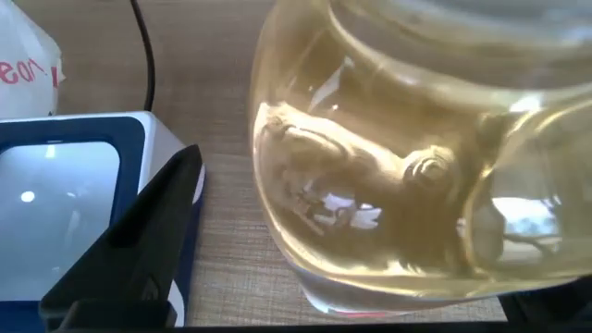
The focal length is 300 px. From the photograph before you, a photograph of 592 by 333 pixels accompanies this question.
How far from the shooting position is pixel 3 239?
119 mm

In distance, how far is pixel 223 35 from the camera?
0.238 m

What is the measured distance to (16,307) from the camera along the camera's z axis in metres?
0.102

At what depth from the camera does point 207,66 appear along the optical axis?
0.227 meters

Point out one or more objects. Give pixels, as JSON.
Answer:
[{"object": "bottle", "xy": [398, 166]}]
